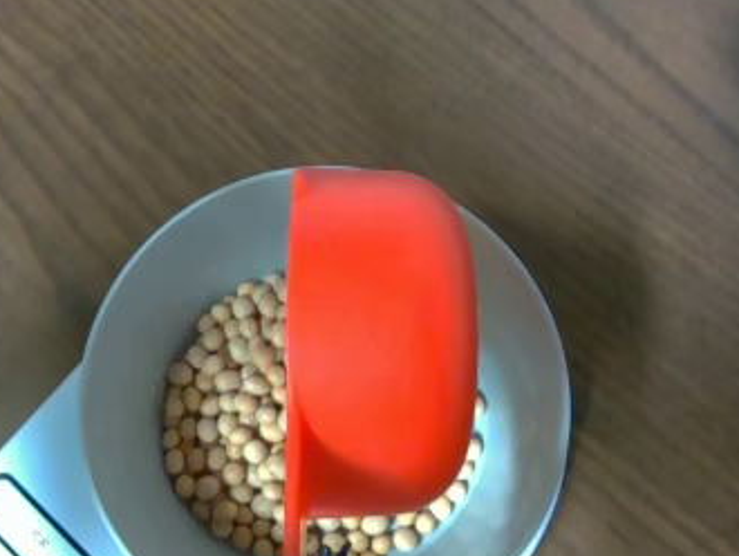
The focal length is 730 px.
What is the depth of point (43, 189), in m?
0.29
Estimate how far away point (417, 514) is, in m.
0.21
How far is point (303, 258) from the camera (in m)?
0.10
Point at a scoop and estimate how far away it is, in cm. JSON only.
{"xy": [381, 328], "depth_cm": 9.5}
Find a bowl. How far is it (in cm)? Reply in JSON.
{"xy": [216, 245], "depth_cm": 20.1}
